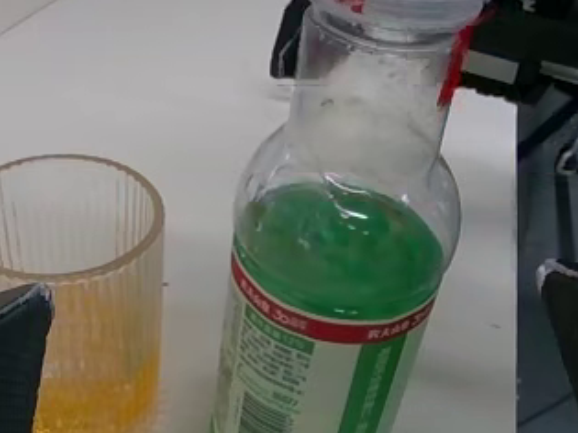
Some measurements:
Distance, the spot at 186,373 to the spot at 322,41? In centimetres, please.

They're about 17.6 cm apart.

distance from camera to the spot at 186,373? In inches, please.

Its depth is about 11.8 in.

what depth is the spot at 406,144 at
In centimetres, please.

The depth is 18.1 cm.

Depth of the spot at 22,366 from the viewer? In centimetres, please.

Somewhere near 8.5 cm.

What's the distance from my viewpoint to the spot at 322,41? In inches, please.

It's about 6.7 in away.

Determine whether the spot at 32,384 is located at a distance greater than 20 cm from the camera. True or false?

False

